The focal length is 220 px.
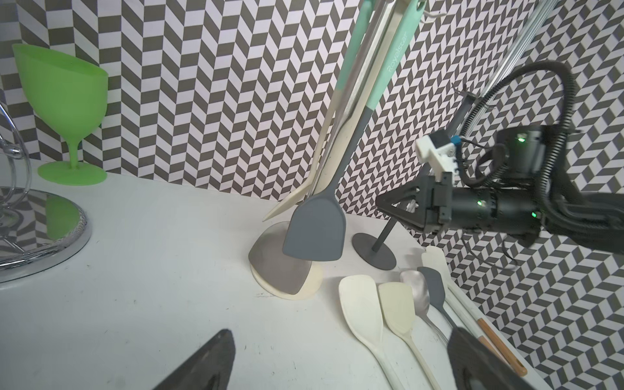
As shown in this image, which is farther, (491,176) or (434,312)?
(434,312)

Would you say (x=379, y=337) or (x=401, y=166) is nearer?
(x=379, y=337)

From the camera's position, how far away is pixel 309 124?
0.548 metres

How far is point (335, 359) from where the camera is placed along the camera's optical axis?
12.75 inches

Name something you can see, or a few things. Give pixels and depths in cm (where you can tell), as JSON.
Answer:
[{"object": "grey spatula", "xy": [315, 232], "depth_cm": 32.9}, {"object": "cream spatula", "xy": [284, 205]}]

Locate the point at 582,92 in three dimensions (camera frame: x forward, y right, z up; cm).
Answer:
(56.1, 65.5, 28.2)

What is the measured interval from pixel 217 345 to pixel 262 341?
0.255 meters

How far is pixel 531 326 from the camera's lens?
0.582 meters

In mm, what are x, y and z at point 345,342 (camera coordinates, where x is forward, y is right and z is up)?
(355, 28, -205)

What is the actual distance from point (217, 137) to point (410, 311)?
0.531 meters

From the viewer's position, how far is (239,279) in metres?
0.363

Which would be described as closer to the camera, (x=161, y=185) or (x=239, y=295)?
(x=239, y=295)

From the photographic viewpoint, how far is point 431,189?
0.951ft

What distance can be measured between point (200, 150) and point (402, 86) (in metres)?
0.537

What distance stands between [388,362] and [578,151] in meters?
0.686

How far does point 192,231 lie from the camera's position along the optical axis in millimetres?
399

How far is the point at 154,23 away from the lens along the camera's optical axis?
0.353m

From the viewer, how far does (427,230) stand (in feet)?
0.965
